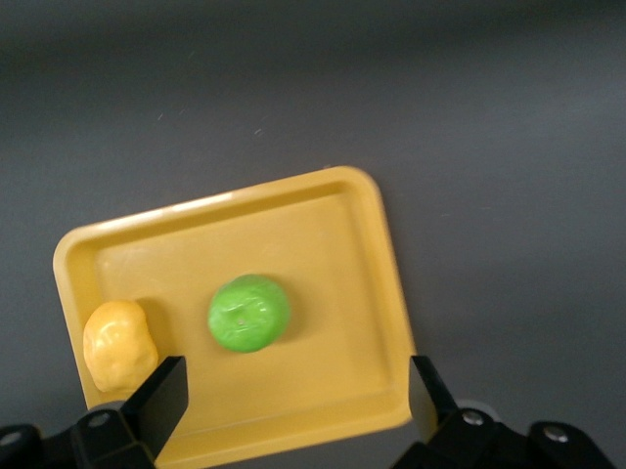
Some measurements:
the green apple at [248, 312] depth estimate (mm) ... 326
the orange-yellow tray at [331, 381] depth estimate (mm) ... 393
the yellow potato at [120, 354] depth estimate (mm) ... 347
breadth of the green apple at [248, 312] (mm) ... 72
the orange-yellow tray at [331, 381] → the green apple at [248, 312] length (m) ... 0.131
